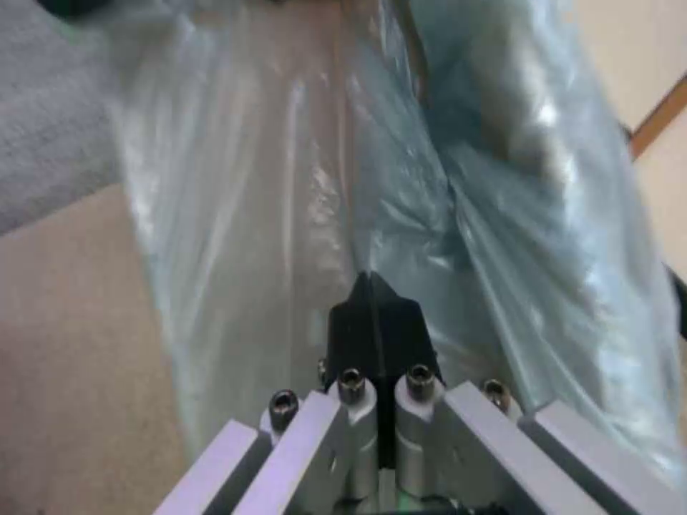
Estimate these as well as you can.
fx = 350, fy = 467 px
What distance separates the surface at (16, 226) from the camera? Answer: 0.438 meters
Between the surface at (105, 180) and the surface at (94, 379), what's the distance? Answer: 0.216 meters
the depth at the surface at (17, 249)? Answer: 0.427 meters
Is the surface at (105, 180) further back in the scene than the surface at (94, 379)? Answer: yes
Tell me how far into the scene the surface at (81, 247) sits, measured from the camera. Answer: 0.446 meters
Camera distance of the surface at (44, 215)? Answer: 0.450 meters
